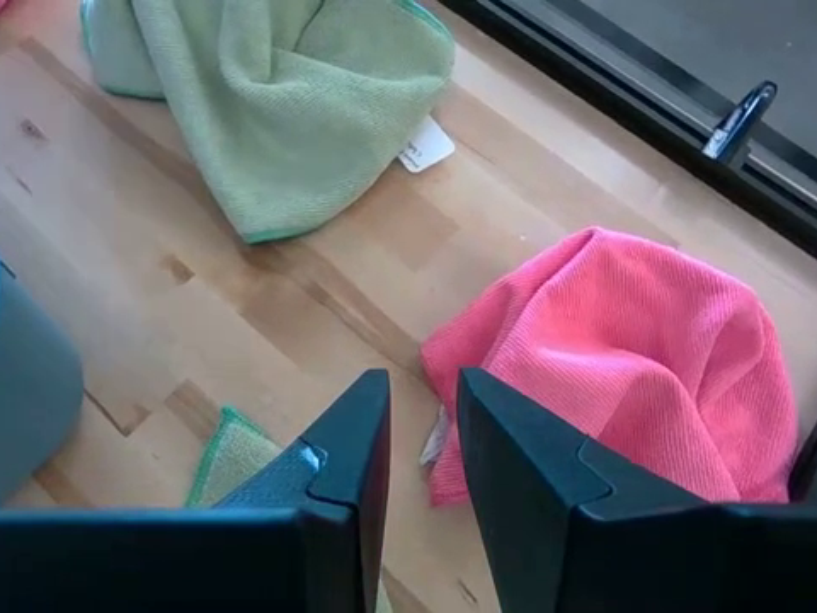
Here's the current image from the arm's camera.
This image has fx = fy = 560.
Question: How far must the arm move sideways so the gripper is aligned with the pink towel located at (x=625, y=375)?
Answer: 0.107 meters to the right, roughly.

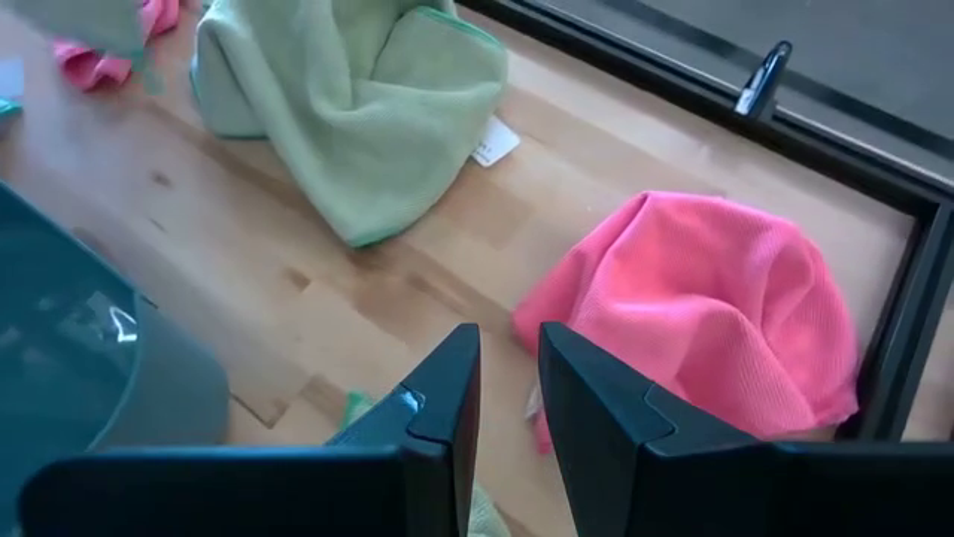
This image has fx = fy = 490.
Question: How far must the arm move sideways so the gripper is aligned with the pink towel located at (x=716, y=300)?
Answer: 0.128 meters to the right, roughly.

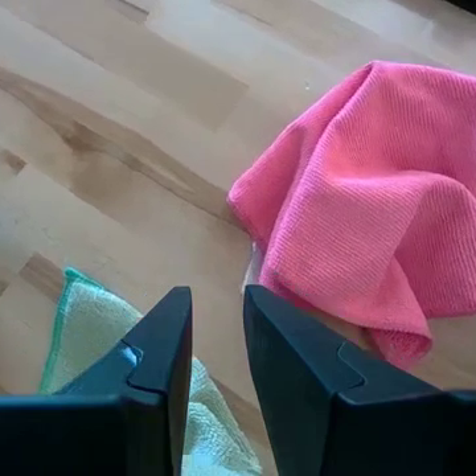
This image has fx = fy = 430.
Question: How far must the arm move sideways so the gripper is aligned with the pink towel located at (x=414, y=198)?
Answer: 0.110 meters to the right, roughly.

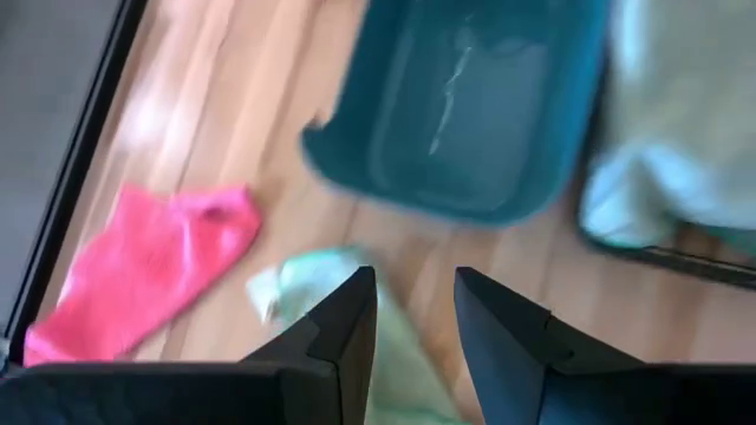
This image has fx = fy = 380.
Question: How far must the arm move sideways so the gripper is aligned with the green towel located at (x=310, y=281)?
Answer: 0.083 meters to the left, roughly.

